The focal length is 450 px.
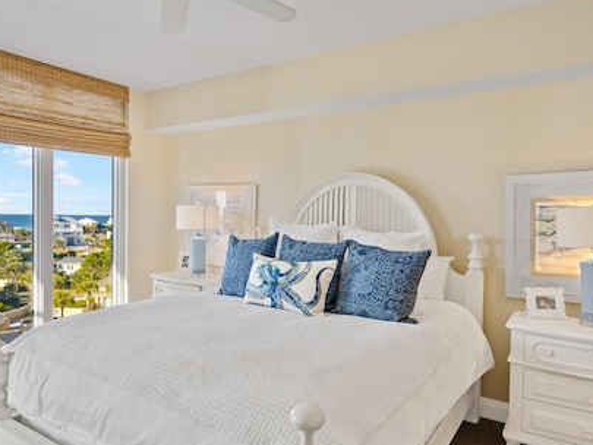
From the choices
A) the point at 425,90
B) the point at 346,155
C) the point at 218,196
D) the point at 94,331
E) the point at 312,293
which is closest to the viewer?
the point at 94,331

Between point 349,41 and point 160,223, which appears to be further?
point 160,223

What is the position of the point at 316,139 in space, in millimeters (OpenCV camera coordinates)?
(173, -690, 3749)

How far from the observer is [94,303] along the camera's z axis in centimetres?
437

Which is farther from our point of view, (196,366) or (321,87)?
(321,87)

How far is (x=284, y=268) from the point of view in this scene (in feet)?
8.76

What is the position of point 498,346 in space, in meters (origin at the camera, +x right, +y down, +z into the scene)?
(1.33, 0.82, 2.90)

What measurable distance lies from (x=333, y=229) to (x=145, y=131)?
8.27 ft

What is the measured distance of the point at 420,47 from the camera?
2.97 metres

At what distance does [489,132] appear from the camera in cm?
295

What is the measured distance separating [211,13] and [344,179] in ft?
4.84

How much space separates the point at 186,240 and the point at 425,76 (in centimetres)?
296

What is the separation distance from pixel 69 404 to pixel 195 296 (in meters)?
1.18

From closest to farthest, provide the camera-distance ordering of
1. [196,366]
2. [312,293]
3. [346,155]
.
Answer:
1. [196,366]
2. [312,293]
3. [346,155]

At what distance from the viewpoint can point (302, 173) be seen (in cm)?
384

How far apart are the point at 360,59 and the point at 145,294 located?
3213mm

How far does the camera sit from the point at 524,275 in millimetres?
2791

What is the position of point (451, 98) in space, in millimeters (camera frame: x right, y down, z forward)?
(1083, -861, 3103)

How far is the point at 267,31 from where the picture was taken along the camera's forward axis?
9.87 feet

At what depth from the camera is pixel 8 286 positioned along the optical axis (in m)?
3.74

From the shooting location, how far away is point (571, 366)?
2279 mm

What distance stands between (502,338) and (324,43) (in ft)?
7.75

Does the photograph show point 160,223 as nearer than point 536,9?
No
